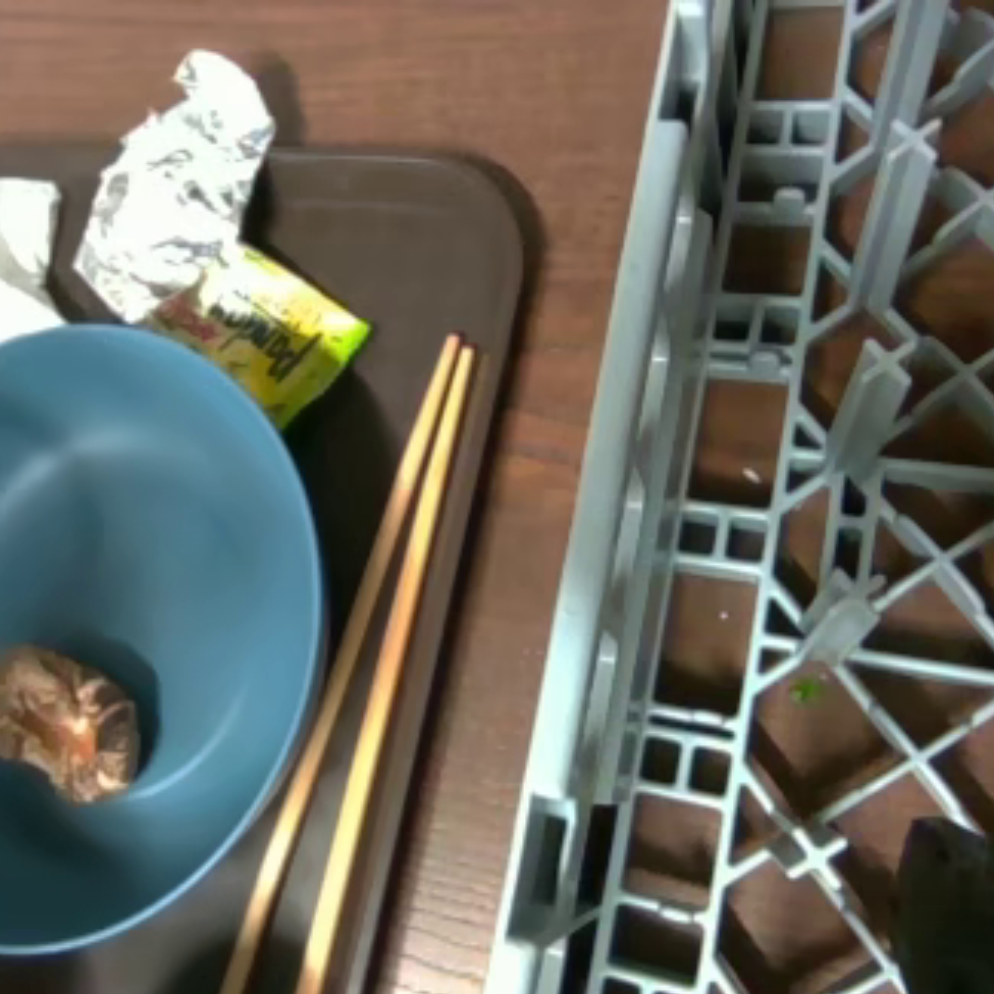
Approach-axis distance from fingertips to the brown tray at column 393, row 224, please. Answer in centimeters. Return JSON.
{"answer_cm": 30.6}
For the gripper to line up with the brown tray at column 393, row 224, what vertical move in the tool frame is needed, in centimeters? Return JSON. Use signs: + is down.
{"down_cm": -2.7}
